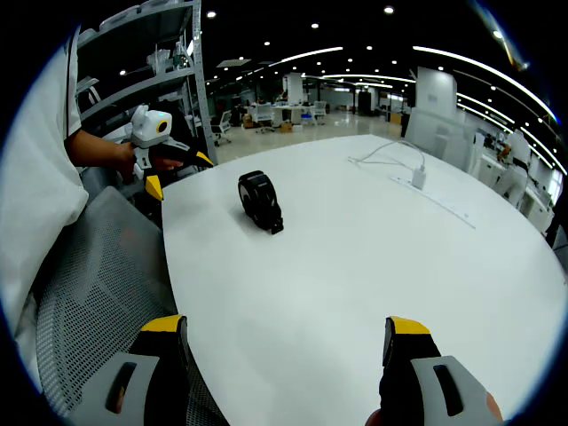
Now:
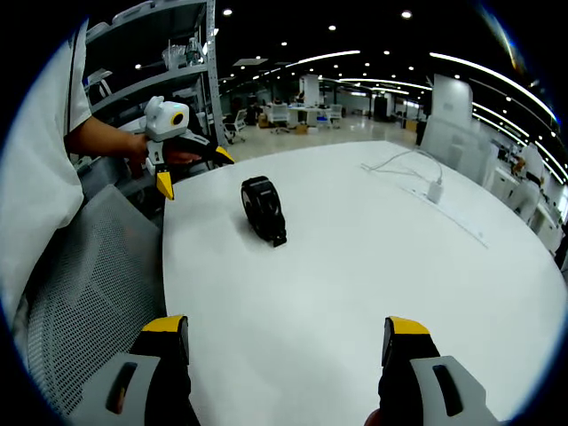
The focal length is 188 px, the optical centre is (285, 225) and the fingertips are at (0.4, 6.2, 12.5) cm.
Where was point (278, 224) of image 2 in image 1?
[275, 213]
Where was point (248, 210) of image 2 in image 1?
[245, 203]
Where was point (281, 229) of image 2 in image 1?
[278, 218]
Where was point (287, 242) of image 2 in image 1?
[284, 230]
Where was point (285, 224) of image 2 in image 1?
[281, 213]
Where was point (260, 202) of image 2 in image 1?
[258, 194]
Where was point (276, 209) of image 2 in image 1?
[272, 200]
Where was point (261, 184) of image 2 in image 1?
[257, 177]
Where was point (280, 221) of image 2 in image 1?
[276, 211]
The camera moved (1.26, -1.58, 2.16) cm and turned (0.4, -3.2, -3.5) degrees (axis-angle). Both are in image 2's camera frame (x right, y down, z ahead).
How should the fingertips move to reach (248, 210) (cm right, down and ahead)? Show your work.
Same point in image 1: (245, 203)
Lens distortion: small
Corrected for the turn = (245, 203) rotated by (-0.4, 3.2, 3.5) degrees = (257, 202)
Parallax in x = 257 - 248 = 9 px, too small to triangulate
Depth by eye ≈ 31.7 cm
Right of the camera ≈ -6.4 cm
Down from the camera ≈ -2.6 cm
From the fingertips = (right, down, depth) - fingertips = (-6.4, -2.6, 31.7) - (0.4, 6.2, 12.5) = (-6.8, -8.8, 19.2) cm
Between the fingers? no
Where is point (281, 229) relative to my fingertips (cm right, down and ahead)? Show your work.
Same point in image 1: (278, 218)
Lens distortion: small
Corrected for the turn = (278, 218) rotated by (-0.4, 3.2, 3.5) degrees = (289, 219)
Parallax in y = 219 - 229 = -10 px
Pixels from centre = 219 - 225 = -6 px
Depth = (focal length × move down - pixels from centre × move ahead) / parallax = (188 × (-1.58) - (-6) × 2.16) / (-10) = (-297.04 - (-12.96)) / (-10) = -284.08 / (-10) = 28.4 cm
Right of the camera = (x - centre x) × depth / focal length = (281 - 285) × 28.4 / 188 = -0.6 cm
Down from the camera = (y - centre y) × depth / focal length = (229 - 225) × 28.4 / 188 = 0.6 cm
From the fingertips = (right, down, depth) - fingertips = (-0.6, 0.6, 28.4) - (0.4, 6.2, 12.5) = (-1.0, -5.6, 15.9) cm
Between the fingers? no
